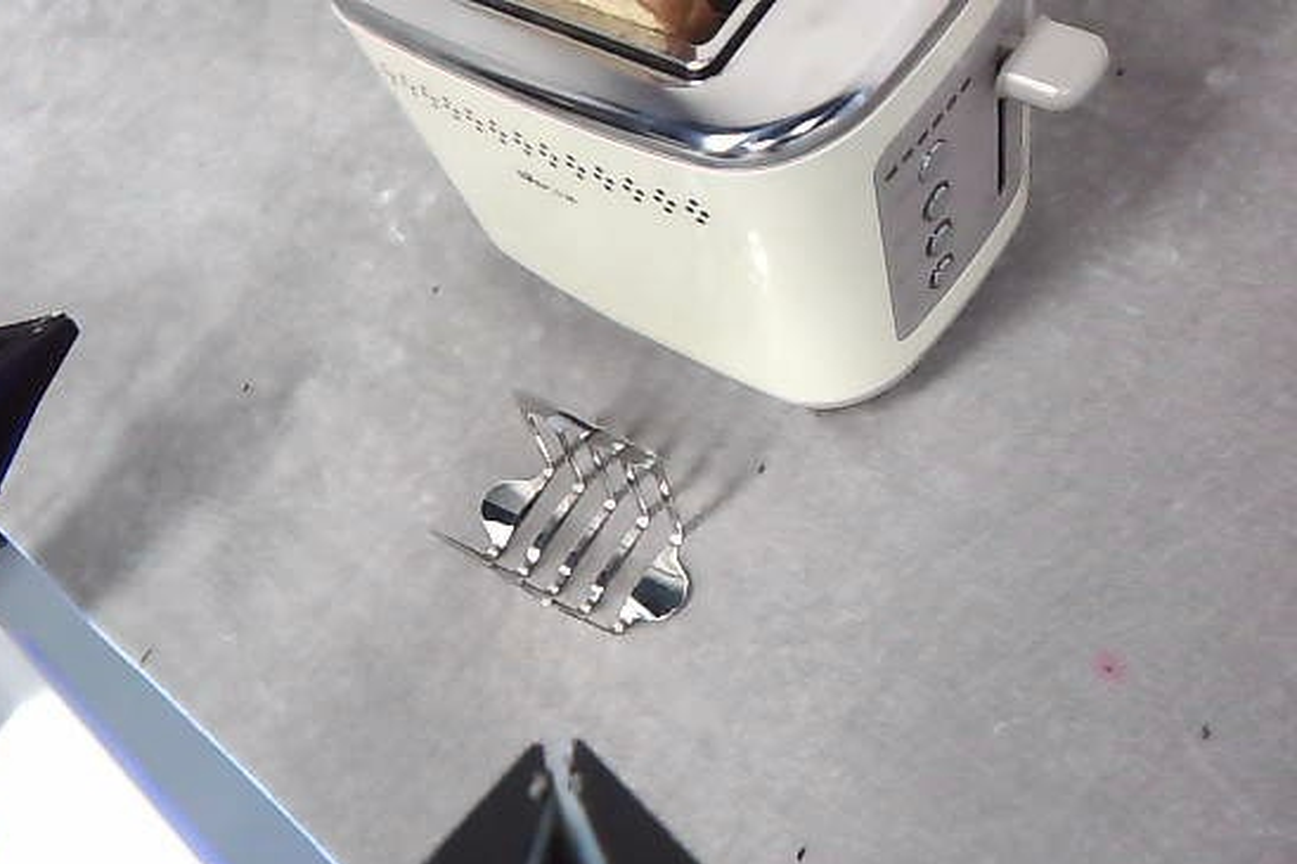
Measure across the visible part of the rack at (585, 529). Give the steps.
True size ≈ 8.6 cm
Opposite edges: (545, 601), (638, 442)
Size in pixels = √((638 − 545)² + (601 − 442)²) = 184 px
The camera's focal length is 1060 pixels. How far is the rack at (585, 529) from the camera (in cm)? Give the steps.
Depth = focal length × true size / size in pixels = 1060 × 8.6 / 184 = 49.5 cm
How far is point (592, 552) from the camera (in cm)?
48.6
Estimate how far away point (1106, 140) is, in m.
0.47
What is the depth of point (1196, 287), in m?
0.43
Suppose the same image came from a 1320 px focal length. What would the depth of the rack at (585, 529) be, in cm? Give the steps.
Depth = focal length × true size / size in pixels = 1320 × 8.6 / 184 = 61.7 cm
